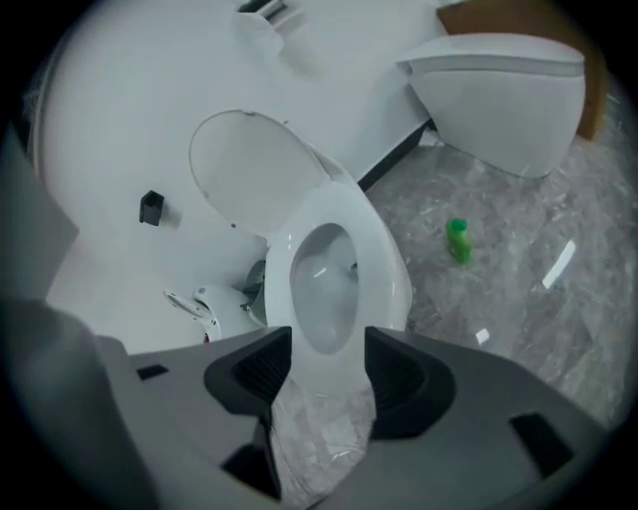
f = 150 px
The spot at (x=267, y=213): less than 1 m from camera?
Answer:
Yes.
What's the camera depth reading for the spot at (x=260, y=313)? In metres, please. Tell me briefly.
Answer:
0.591 m from the camera.
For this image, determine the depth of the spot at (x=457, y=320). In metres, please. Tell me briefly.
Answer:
Depth: 0.372 m.
